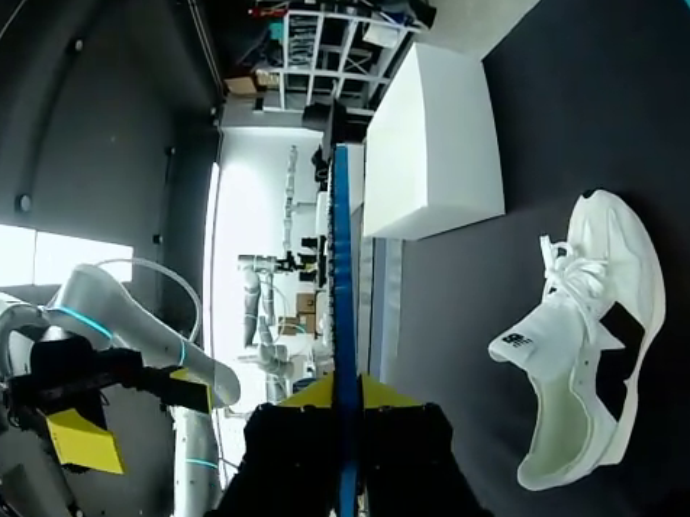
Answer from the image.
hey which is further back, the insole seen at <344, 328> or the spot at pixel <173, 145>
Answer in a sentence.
Of the insole seen at <344, 328> and the spot at pixel <173, 145>, the one farther from the camera is the spot at pixel <173, 145>.
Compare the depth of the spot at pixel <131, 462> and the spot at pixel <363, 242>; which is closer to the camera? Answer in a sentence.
In this photo, of the spot at pixel <131, 462> and the spot at pixel <363, 242>, the one closer to the camera is the spot at pixel <363, 242>.
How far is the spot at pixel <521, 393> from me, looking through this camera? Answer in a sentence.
The spot at pixel <521, 393> is at a depth of 0.35 m.
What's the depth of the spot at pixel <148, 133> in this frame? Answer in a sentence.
Relative to the camera, the spot at pixel <148, 133> sits at a depth of 3.42 m.
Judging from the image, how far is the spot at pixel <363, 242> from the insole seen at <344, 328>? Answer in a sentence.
Going straight from the spot at pixel <363, 242> to the insole seen at <344, 328> covers 1.36 m.
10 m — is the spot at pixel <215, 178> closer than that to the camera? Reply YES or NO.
YES
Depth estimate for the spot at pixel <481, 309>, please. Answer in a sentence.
The spot at pixel <481, 309> is at a depth of 0.48 m.
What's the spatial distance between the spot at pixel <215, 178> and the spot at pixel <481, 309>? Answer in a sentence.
The spot at pixel <481, 309> lies at a distance from the spot at pixel <215, 178> of about 4.72 m.
